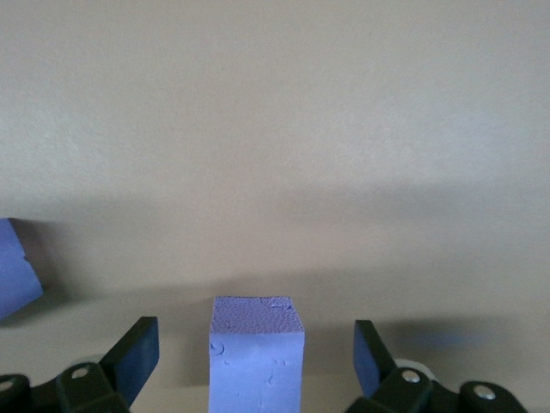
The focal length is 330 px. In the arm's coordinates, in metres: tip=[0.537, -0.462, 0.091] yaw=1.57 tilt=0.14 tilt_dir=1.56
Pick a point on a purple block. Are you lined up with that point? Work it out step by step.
Purple block: pixel (256, 353)
Where the gripper would land: (246, 279)
Error right in the picture ~ 0.002 m
Error up in the picture ~ -0.029 m
Picture right, in the arm's axes = (cos(yaw), sin(yaw)) = (cos(1.57), sin(1.57)) = (0.001, 1.000)
Picture up, in the arm's axes = (-sin(yaw), cos(yaw)) = (-1.000, 0.001)
Move = error right * picture right + error up * picture up = 0.002 * (0.001, 1.000) + (-0.029) * (-1.000, 0.001) = (0.029, 0.002) m
Target = tip + move = (0.537, -0.462) + (0.029, 0.002) = (0.566, -0.460) m
Distance to move = sqrt(0.029**2 + 0.002**2) = 0.029 m
Lined up (within 0.02 m)? 0.029 >= 0.02, so no
